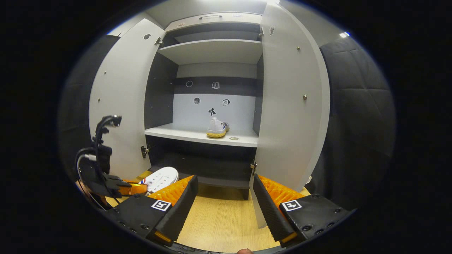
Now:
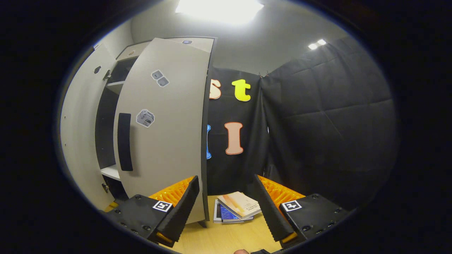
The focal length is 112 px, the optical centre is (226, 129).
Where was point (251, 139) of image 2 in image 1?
hidden
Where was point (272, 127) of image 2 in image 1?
hidden
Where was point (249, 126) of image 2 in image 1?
hidden
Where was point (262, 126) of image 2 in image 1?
hidden
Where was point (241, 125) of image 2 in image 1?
hidden
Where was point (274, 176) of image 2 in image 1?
hidden
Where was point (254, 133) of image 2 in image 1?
hidden
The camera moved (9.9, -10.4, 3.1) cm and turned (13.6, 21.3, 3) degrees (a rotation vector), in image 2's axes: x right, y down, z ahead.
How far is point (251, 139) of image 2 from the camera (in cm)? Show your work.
Match in image 1: hidden, so can't triangulate
Estimated depth ≈ 102.9 cm
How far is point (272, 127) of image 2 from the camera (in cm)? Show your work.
Match in image 1: hidden, so can't triangulate
Estimated depth ≈ 95.7 cm
